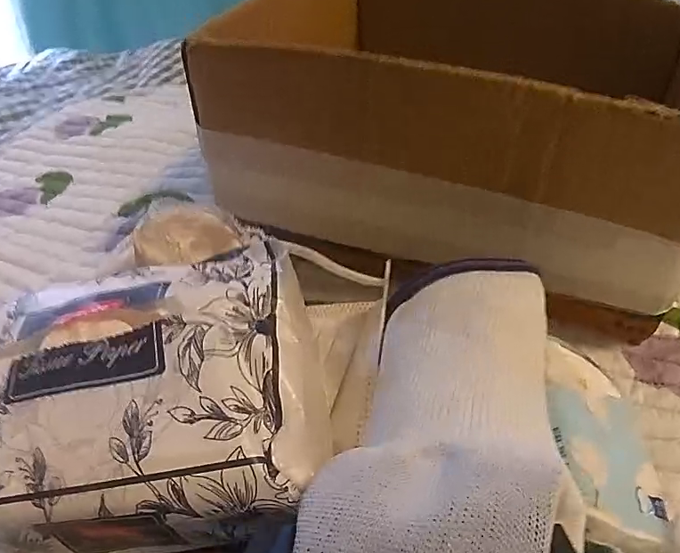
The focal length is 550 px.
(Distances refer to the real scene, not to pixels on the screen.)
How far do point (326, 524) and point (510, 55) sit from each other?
315 millimetres

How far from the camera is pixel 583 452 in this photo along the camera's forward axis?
13.7 centimetres

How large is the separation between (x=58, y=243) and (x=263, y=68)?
181 mm

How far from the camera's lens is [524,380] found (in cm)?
13.0

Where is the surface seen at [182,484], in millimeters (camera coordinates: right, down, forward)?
(-39, 48, 121)

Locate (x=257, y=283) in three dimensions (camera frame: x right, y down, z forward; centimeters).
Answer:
(-2.4, 0.2, 15.7)

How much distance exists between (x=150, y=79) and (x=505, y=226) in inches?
17.31

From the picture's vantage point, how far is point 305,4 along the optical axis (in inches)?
11.17

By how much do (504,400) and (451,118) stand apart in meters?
0.099

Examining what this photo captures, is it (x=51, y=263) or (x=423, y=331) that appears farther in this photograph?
(x=51, y=263)

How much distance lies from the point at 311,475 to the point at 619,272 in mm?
142

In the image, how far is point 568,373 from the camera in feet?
0.534

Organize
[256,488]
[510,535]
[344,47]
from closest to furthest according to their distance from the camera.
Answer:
[510,535]
[256,488]
[344,47]

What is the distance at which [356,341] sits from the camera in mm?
193

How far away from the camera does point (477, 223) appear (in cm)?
20.2

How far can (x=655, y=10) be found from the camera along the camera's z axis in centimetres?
26.3

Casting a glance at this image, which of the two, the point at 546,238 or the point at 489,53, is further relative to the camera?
the point at 489,53

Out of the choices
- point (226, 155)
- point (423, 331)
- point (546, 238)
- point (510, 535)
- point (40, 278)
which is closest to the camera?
point (510, 535)

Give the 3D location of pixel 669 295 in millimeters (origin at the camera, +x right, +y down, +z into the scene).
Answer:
(131, 2, 193)

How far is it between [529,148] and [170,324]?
125 mm

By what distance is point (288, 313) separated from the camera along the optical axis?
6.02 inches

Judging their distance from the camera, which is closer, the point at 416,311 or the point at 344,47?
the point at 416,311

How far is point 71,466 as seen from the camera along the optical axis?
122 millimetres
